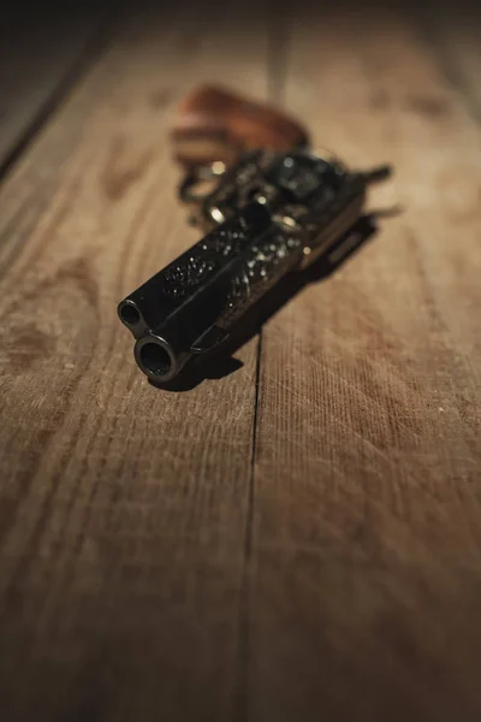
extra depth of the wooden grip at <229, 128> over the revolver at <241, 248>: 13.1 cm
extra depth of pixel <297, 66> over pixel <256, 424>: 34.6 cm
pixel <415, 184> behind pixel <96, 549> (depth): 21.4 cm
depth of the barrel muzzle opening at <156, 359>: 41.3 cm
pixel <415, 184> → the revolver at <241, 248> length: 17.6 cm
line length the wooden grip at <229, 128> to the barrel muzzle opening at <156, 359>: 21.3 cm
range pixel <96, 549> to pixel <297, 66>: 49.7 cm
